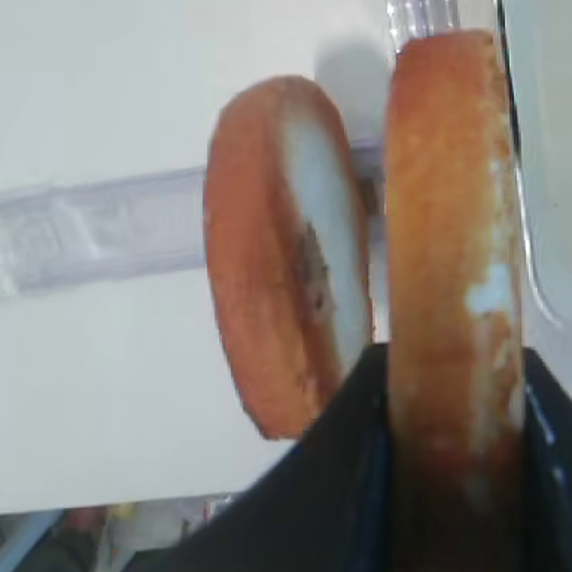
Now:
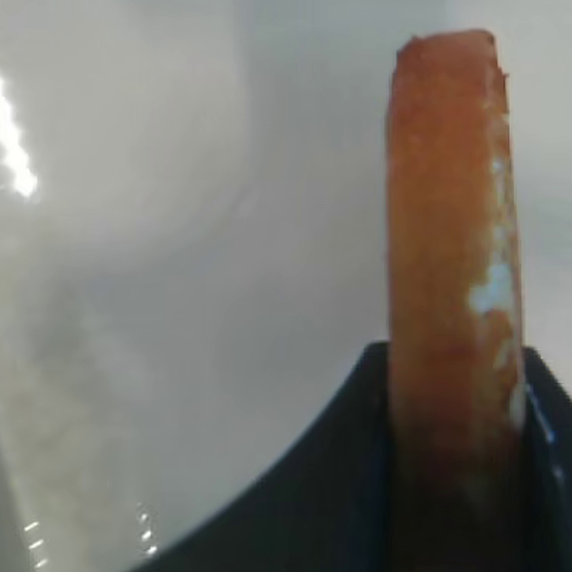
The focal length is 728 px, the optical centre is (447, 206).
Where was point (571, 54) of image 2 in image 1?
out of view
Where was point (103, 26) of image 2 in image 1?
out of view
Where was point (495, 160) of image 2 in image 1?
moved
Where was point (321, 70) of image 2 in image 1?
out of view
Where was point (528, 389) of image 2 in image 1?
on the gripper
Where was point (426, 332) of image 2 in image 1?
moved
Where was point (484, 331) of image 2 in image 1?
moved
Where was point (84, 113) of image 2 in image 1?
out of view
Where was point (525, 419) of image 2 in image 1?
on the gripper
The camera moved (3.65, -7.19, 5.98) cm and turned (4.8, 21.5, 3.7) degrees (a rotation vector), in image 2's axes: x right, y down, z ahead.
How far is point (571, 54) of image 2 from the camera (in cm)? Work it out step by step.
Same point in image 1: out of view, so can't triangulate
Depth by eye ≈ 19.3 cm
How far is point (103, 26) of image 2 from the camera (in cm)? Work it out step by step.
Same point in image 1: out of view, so can't triangulate
Depth by eye ≈ 15.8 cm
